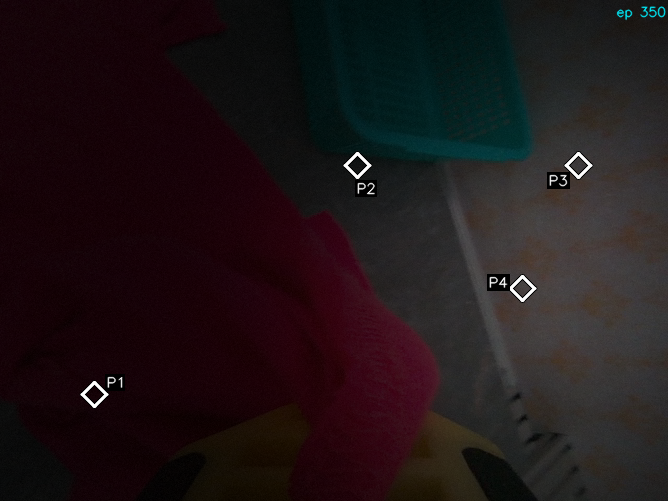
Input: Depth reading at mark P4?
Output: ~22.0 inches
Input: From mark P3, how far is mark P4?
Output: ~6.9 inches
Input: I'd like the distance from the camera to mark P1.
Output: ~9.1 inches
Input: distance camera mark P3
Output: ~18.5 inches
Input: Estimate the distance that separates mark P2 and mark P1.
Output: ~12.8 inches
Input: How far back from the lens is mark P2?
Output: ~17.7 inches
